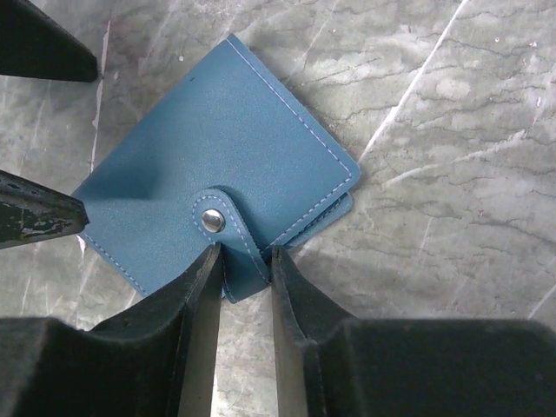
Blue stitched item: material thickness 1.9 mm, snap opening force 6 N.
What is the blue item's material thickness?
The blue item's material thickness is 1.9 mm.

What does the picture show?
A blue leather-like card holder or small wallet with a snap-fastened strap lies on a grey, marble-patterned surface, with dark gripper fingers at its strap.

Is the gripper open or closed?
Nearly closed, on the strap

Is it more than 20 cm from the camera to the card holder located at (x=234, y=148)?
no

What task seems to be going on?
The gripper seems to be grasping the strap of a blue wallet-like item, perhaps to open or close it.

